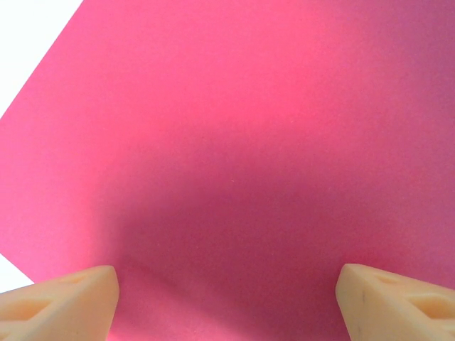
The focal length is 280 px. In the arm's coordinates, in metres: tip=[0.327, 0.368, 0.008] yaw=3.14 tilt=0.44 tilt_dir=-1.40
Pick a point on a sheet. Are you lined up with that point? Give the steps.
Sheet: pixel (234, 141)
Where the gripper would land: (229, 279)
Error right in the image: about 0.002 m
Error up in the image: about 0.046 m
Image right, in the arm's axes = (cos(yaw), sin(yaw)) = (cos(3.14), sin(3.14)) = (-1.000, 0.002)
Image up, in the arm's axes = (-sin(yaw), cos(yaw)) = (-0.002, -1.000)
Move = error right * image right + error up * image up = 0.002 * (-1.000, 0.002) + 0.046 * (-0.002, -1.000) = (-0.002, -0.046) m
New position = tip + move = (0.327, 0.368) + (-0.002, -0.046) = (0.325, 0.322) m
Length of the move = sqrt((-0.002)^2 + (-0.046)^2) = 0.046 m
Lined up (within 0.02 m)? 0.046 >= 0.02, so no
